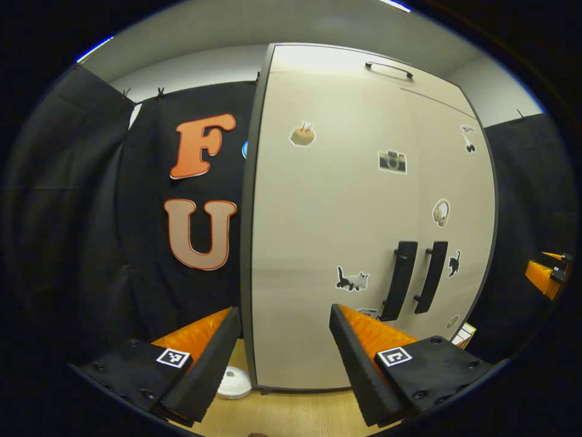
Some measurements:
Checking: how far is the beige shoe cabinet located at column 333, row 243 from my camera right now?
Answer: Somewhere near 313 mm.
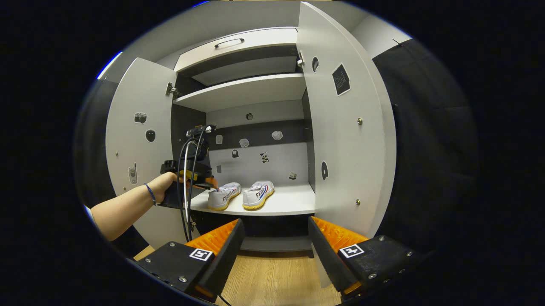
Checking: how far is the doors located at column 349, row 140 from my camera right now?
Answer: Somewhere near 148 mm.
